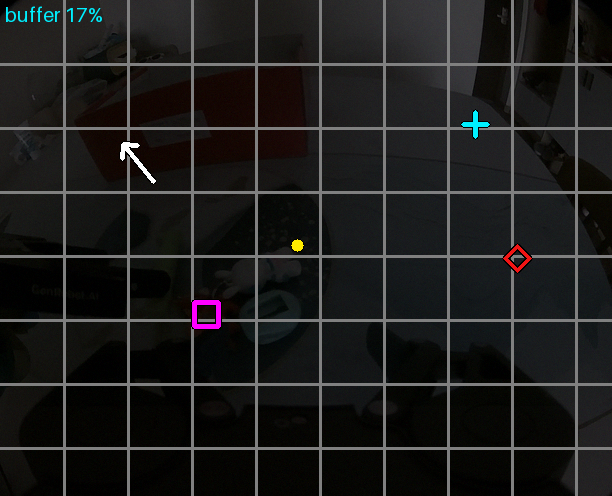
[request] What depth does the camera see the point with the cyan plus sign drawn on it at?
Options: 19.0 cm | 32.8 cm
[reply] 32.8 cm
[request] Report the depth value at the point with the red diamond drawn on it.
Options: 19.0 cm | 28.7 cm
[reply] 19.0 cm
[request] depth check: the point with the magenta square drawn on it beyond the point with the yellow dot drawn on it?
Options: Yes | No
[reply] No
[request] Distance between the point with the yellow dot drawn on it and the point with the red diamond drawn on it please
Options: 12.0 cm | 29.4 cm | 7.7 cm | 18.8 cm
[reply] 18.8 cm
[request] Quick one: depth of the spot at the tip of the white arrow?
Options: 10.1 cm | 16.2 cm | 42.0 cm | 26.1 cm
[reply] 26.1 cm
